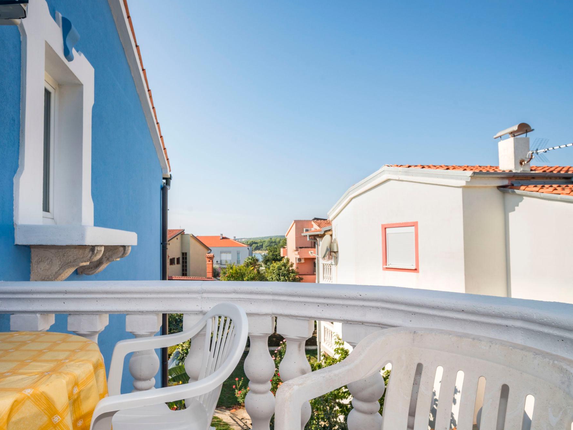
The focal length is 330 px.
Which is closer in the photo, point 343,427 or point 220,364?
point 220,364

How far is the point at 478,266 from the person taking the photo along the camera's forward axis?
21.8 feet

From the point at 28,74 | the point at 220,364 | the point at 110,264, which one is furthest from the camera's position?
the point at 110,264

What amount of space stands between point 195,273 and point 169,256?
4.95m

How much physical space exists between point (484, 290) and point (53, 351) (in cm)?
738

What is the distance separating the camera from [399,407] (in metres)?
0.95

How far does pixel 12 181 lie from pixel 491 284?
758cm

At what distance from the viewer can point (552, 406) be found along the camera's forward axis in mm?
721

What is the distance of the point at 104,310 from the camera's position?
1475 mm

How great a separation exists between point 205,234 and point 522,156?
49514 mm

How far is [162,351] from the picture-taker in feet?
17.3

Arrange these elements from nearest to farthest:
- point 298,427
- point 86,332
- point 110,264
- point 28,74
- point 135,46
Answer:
point 298,427, point 86,332, point 28,74, point 110,264, point 135,46

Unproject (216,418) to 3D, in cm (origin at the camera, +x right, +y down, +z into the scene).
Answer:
(-150, 436, 699)

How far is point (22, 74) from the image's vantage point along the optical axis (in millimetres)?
2094

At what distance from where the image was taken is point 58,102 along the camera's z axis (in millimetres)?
2914

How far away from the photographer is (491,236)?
6.67 metres

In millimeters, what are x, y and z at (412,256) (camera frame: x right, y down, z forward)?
(2880, 959, 7687)

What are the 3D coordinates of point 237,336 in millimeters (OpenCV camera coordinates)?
(-155, 383, 1037)

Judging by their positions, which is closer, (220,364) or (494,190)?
(220,364)

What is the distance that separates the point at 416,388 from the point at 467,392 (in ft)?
0.58

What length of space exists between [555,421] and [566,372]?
111mm

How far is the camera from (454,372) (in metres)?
0.89

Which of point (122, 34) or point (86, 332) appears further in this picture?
point (122, 34)
